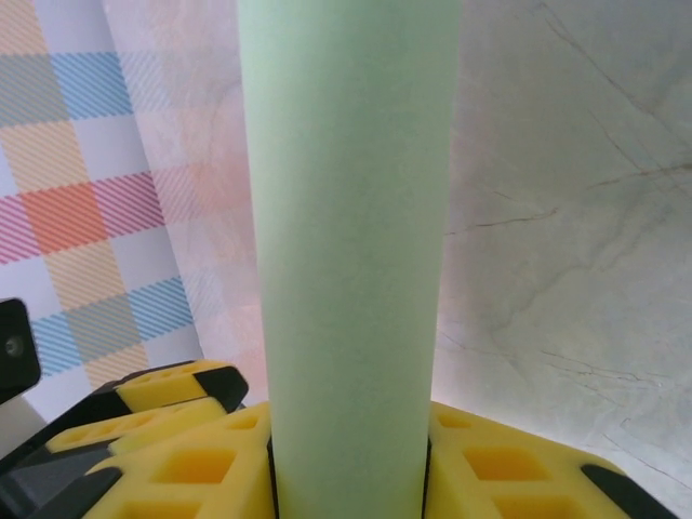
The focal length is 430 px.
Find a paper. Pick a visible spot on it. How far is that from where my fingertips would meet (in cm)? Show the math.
Where the fingertips would meet: pixel (347, 421), depth ≈ 9.3 cm
Paper: pixel (346, 217), depth ≈ 5.9 cm
Ahead = object depth - fingertip depth = 5.9 - 9.3 = -3.4 cm
Right of the fingertips ≈ -0.1 cm
Down from the fingertips ≈ -4.1 cm
Straight-line distance = sqrt(ahead^2 + right^2 + down^2) = sqrt((-3.4)^2 + (-0.1)^2 + (-4.1)^2) = 5.3 cm
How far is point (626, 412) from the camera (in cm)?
13.1
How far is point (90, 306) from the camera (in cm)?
63.3
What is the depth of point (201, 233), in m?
0.476
